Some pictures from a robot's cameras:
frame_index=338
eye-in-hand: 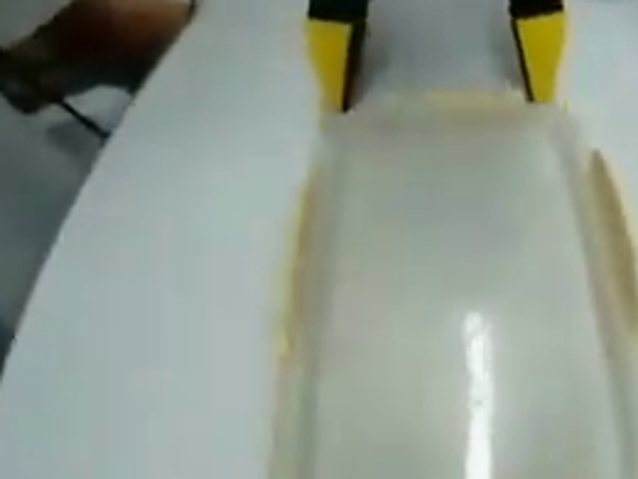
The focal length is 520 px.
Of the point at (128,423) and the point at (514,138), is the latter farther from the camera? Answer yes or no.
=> yes
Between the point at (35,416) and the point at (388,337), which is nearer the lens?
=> the point at (388,337)
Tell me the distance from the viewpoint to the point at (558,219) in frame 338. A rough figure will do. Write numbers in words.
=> seventeen centimetres
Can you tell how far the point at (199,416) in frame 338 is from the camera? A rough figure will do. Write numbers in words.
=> sixteen centimetres
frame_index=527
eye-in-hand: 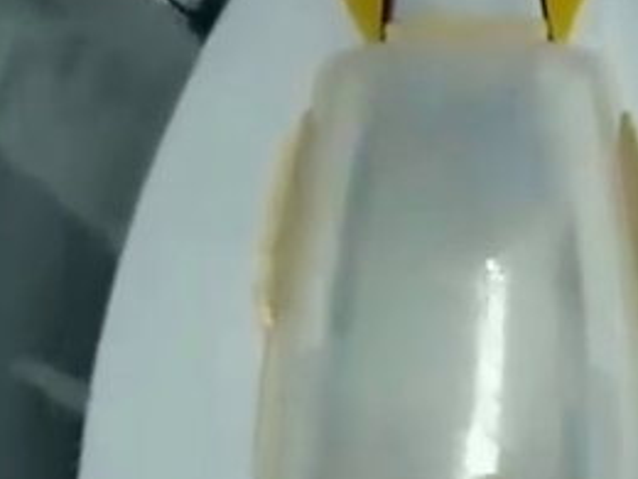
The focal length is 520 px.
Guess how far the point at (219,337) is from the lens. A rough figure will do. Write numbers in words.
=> twenty-five centimetres
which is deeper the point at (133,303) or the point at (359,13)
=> the point at (133,303)
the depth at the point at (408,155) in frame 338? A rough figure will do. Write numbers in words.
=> twenty centimetres
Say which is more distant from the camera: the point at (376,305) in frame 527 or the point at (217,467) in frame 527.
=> the point at (217,467) in frame 527
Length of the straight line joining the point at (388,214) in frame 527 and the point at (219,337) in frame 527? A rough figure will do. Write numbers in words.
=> eleven centimetres
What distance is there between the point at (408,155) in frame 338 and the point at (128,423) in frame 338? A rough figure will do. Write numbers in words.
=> fourteen centimetres
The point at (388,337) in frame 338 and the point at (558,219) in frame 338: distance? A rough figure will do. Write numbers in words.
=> eight centimetres
